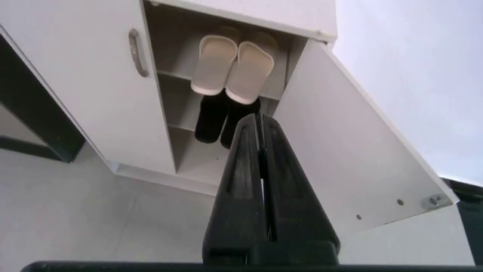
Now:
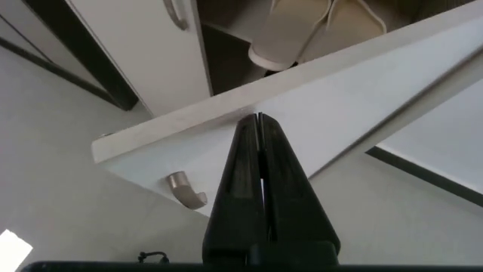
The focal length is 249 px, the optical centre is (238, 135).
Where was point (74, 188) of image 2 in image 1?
[13, 256]
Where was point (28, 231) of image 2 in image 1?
out of view
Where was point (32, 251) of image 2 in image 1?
out of view
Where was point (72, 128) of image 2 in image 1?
out of view
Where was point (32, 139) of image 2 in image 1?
out of view
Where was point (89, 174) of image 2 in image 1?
[31, 236]
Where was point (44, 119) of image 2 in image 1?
out of view
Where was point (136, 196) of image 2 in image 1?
[93, 242]
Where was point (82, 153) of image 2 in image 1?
[18, 216]
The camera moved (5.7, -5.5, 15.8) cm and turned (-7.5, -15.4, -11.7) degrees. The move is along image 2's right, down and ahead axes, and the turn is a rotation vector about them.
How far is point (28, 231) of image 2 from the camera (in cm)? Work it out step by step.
Same point in image 1: out of view, so can't triangulate
Depth by eye ≈ 99.5 cm
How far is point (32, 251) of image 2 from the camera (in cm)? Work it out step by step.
Same point in image 1: out of view, so can't triangulate
Depth by eye ≈ 96.5 cm
